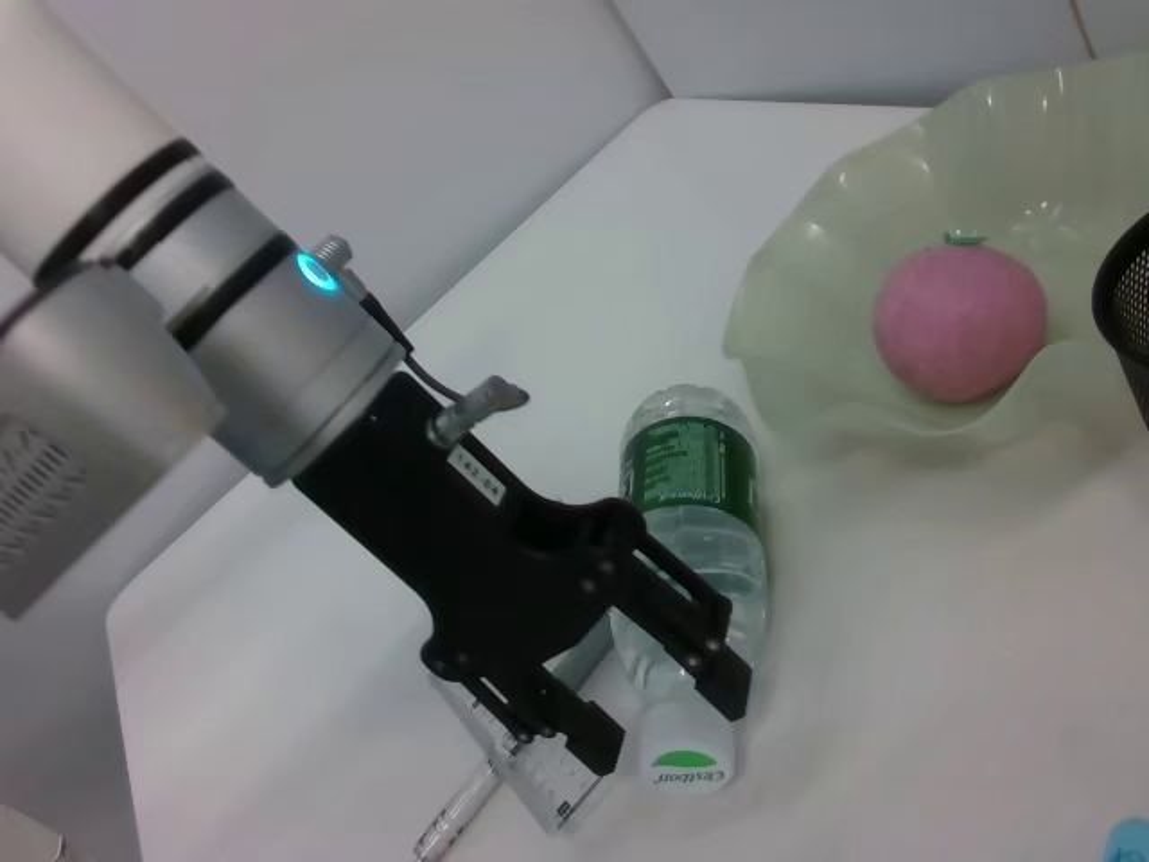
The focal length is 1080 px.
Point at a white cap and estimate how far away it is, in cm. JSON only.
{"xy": [684, 735], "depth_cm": 35.4}
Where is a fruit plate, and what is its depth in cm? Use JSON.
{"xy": [1031, 162], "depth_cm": 49.3}
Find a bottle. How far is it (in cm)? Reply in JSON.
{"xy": [688, 471], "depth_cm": 42.6}
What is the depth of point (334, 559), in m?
0.663
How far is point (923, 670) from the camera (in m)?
0.370
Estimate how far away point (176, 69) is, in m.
0.753
